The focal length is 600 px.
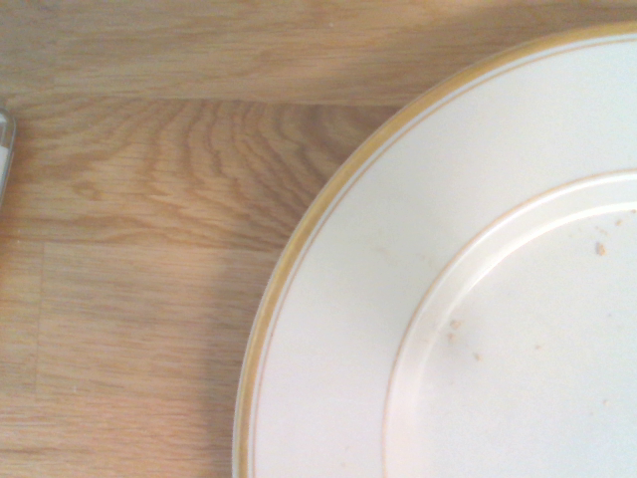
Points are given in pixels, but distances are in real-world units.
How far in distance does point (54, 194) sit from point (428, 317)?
132 millimetres

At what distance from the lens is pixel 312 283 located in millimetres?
180

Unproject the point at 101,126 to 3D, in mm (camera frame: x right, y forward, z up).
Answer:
(-75, 208, 37)

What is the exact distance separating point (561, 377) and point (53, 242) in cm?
17.3

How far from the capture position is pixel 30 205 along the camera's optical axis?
0.681ft

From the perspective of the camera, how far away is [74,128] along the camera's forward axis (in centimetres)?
20.9

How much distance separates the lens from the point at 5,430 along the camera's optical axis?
20.5cm

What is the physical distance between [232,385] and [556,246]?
11.5 centimetres

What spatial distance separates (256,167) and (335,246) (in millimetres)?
46

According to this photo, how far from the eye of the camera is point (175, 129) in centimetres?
20.8

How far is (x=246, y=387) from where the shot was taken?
18.0 cm

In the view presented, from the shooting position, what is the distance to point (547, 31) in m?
0.204

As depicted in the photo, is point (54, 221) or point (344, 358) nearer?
point (344, 358)

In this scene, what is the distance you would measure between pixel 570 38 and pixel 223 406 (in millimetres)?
158

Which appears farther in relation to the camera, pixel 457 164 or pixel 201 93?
pixel 201 93

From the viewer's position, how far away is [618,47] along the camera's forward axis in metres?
0.175

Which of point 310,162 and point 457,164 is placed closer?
point 457,164

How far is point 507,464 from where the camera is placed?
19.0 centimetres

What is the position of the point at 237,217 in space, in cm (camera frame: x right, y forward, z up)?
(-2.8, 20.7, 0.6)

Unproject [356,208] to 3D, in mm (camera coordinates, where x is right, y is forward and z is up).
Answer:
(11, 180, 8)

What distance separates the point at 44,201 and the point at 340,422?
0.406ft
